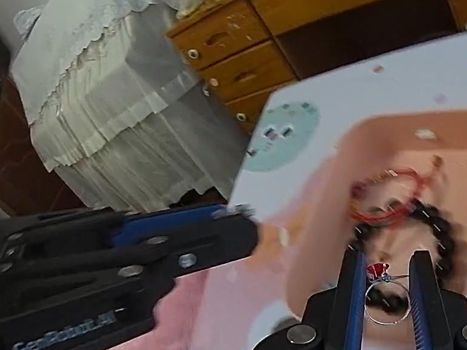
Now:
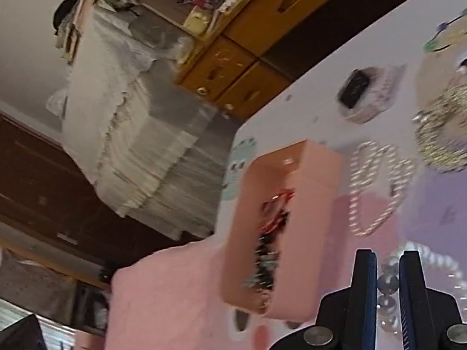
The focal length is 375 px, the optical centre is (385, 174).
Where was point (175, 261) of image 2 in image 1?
hidden
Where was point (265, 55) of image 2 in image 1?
[281, 37]
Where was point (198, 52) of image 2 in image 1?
[209, 8]
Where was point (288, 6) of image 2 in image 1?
out of view
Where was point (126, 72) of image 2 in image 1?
[117, 5]
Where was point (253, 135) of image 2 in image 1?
[308, 101]
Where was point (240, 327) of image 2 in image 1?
out of view
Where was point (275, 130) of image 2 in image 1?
[356, 100]
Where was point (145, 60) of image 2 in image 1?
[142, 0]
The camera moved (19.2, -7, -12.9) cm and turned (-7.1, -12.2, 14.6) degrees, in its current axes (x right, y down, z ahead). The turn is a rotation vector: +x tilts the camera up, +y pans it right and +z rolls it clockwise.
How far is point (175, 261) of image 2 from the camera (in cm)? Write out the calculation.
Same point in image 1: hidden, so can't triangulate
Depth ≈ 101.7 cm
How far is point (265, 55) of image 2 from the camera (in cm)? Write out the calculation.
Same point in image 1: (281, 37)
Lens distortion: too large to triangulate
Depth ≈ 111.2 cm
